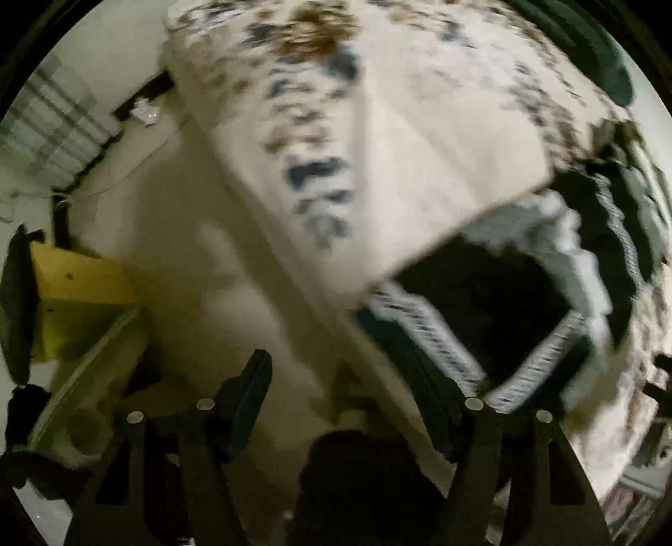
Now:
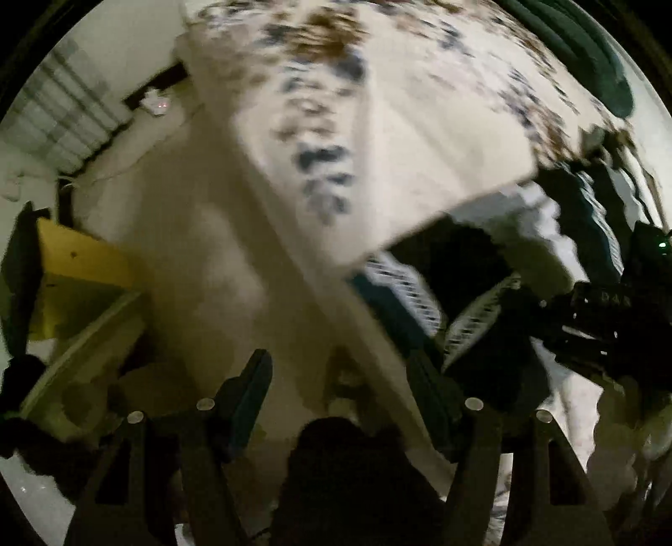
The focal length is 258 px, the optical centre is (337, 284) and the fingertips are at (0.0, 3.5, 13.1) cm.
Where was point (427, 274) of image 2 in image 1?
[439, 304]
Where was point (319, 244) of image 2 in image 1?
[317, 273]
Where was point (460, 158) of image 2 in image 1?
[470, 165]
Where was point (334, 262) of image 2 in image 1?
[336, 292]
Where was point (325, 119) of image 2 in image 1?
[318, 127]
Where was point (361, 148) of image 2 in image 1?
[359, 158]
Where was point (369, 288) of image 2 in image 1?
[375, 323]
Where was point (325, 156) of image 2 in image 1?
[318, 170]
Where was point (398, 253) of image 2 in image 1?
[406, 282]
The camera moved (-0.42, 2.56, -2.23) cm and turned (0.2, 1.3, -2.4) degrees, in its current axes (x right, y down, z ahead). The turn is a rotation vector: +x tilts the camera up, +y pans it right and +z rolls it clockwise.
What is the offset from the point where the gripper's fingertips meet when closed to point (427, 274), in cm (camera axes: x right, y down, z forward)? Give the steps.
In image 1: (439, 304)
Lens distortion: small
With the camera's turn undone = (439, 304) rotated by (-0.2, -1.3, 2.4) degrees = (431, 309)
Shift in y = 309 - 274 = 35 px
Pixels from centre = 309 - 284 = 25 px
Depth = (focal length * move down - pixels from centre * move ahead) / shift = (258 * 2.56 - 25 * (-2.23)) / 35 = (660.48 - (-55.75)) / 35 = 716.23 / 35 = 20.5 cm
Right of the camera ≈ 7.5 cm
Down from the camera ≈ -0.8 cm
From the fingertips = (right, down, depth) - fingertips = (7.5, -0.8, 20.5) - (0.0, 3.5, 13.1) = (7.5, -4.3, 7.4) cm
Is that point where the fingertips would close? no
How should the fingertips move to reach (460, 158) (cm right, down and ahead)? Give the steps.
In image 1: (470, 165)
Lens distortion: too large to triangulate
Depth ≈ 20.1 cm
Right of the camera ≈ 11.5 cm
Down from the camera ≈ -11.8 cm
From the fingertips = (right, down, depth) - fingertips = (11.5, -11.8, 20.1) - (0.0, 3.5, 13.1) = (11.5, -15.3, 7.0) cm
Is that point where the fingertips would close? no
